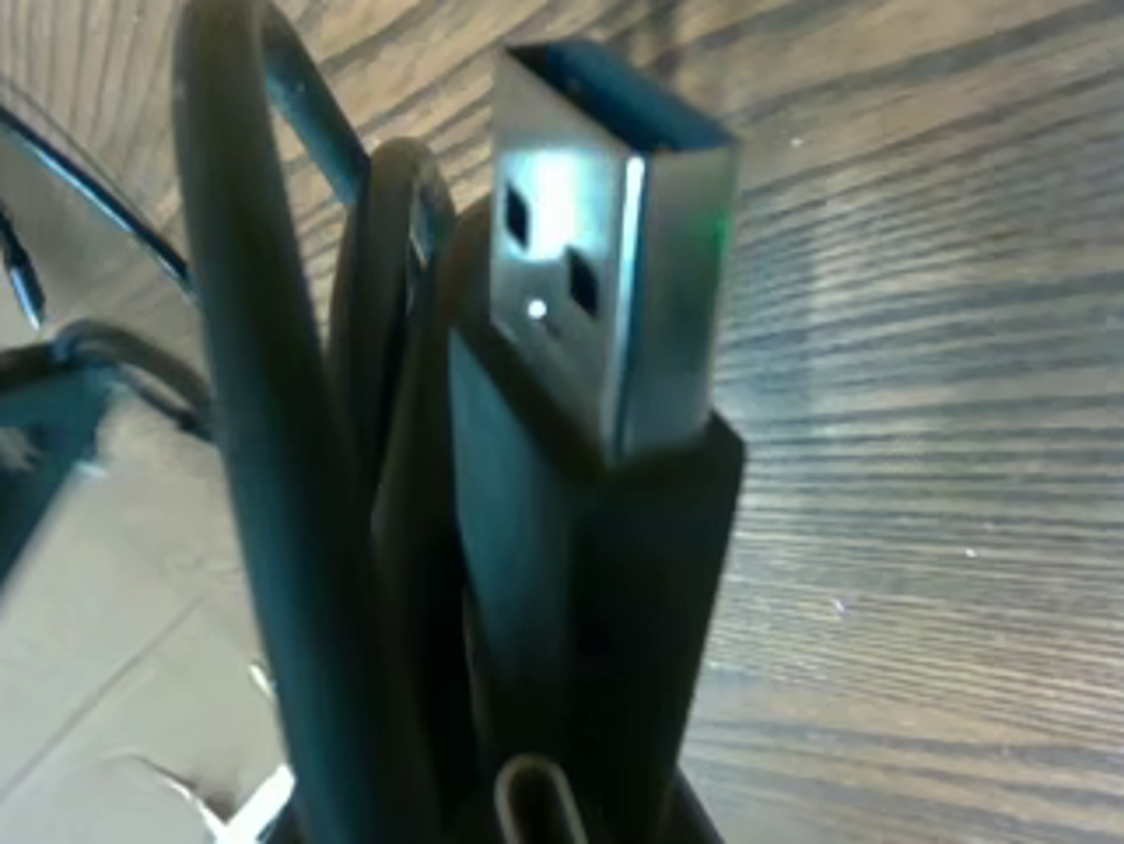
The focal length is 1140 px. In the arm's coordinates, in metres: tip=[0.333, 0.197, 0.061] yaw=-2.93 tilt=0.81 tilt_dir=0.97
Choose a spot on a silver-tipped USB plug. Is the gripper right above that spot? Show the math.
Silver-tipped USB plug: pixel (621, 176)
Going straight down, the gripper lands at: (923, 226)
Offset right in the image ≈ -0.009 m
Offset up in the image ≈ 0.043 m
Image right, in the arm's axes = (cos(yaw), sin(yaw)) = (cos(-2.93), sin(-2.93)) = (-0.978, -0.210)
Image up, in the arm's axes = (-sin(yaw), cos(yaw)) = (0.210, -0.978)
Move = offset right × image right + offset up × image up = -0.009 × (-0.978, -0.210) + 0.043 × (0.210, -0.978) = (0.018, -0.040) m
New position = tip + move = (0.333, 0.197) + (0.018, -0.040) = (0.351, 0.157) m
Distance to move = √(0.018² + (-0.040)²) = 0.044 m
Lined up (within 0.02 m)? 0.044 ≥ 0.02, so no
